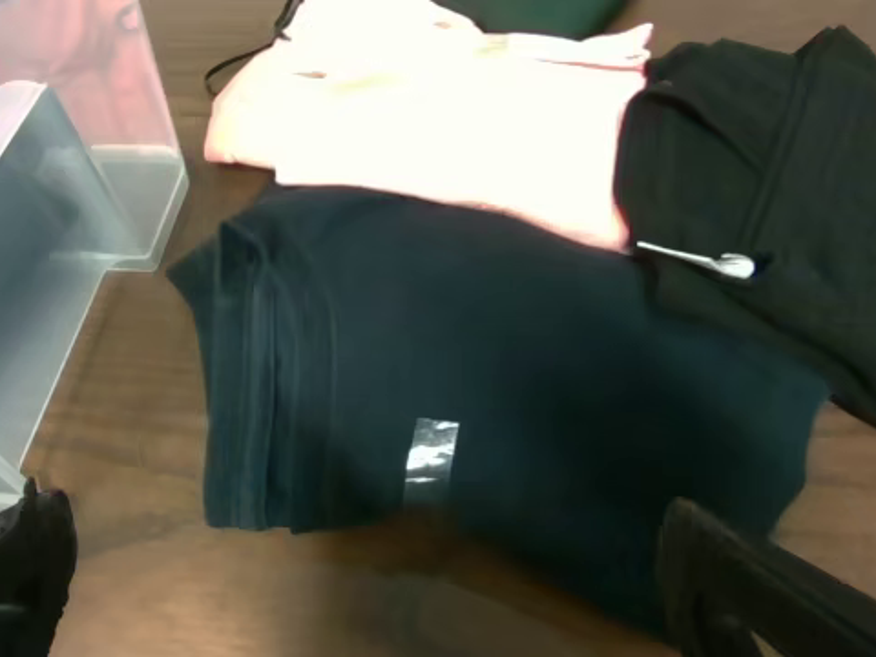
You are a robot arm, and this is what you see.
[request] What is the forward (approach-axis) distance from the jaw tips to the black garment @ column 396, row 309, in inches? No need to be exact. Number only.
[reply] 4
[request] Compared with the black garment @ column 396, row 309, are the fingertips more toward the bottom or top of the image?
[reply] bottom
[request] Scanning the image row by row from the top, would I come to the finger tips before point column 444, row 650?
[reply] yes
